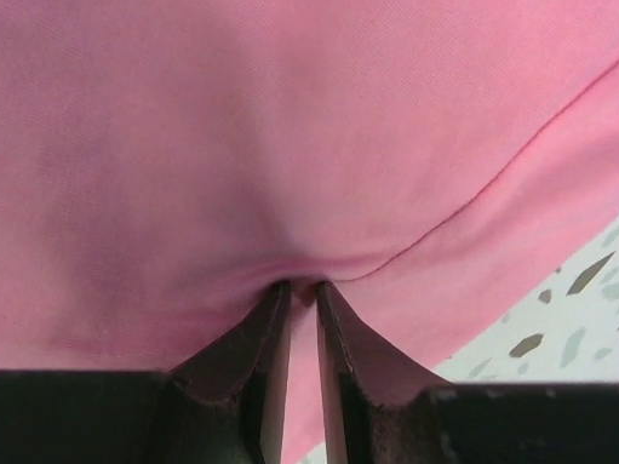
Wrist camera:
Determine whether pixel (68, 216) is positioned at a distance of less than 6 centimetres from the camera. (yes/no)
No.
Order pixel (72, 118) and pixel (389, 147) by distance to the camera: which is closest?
Pixel (72, 118).
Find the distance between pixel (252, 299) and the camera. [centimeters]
Around 14.6 centimetres.
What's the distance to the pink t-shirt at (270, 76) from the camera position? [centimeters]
Around 11.4 centimetres.
